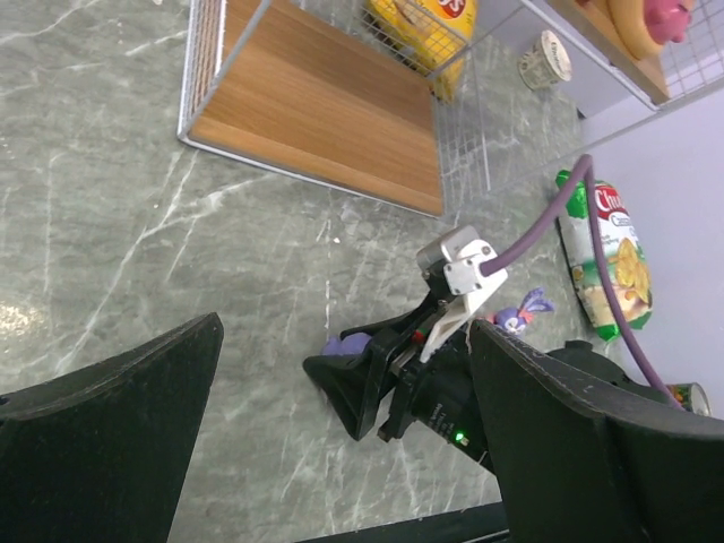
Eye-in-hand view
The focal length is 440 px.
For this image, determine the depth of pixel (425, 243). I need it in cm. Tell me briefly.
In camera coordinates, pixel (425, 243) has a depth of 50.9 cm.
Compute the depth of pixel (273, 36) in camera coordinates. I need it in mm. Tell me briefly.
Measured from the camera, pixel (273, 36) is 424 mm away.
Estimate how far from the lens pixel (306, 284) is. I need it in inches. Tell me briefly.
In camera coordinates, pixel (306, 284) has a depth of 15.6 in.
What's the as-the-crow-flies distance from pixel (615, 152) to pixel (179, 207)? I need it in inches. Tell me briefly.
From pixel (615, 152) to pixel (179, 207) it is 33.5 in.
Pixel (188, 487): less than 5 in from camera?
No.
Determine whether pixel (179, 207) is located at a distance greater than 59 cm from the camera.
No.
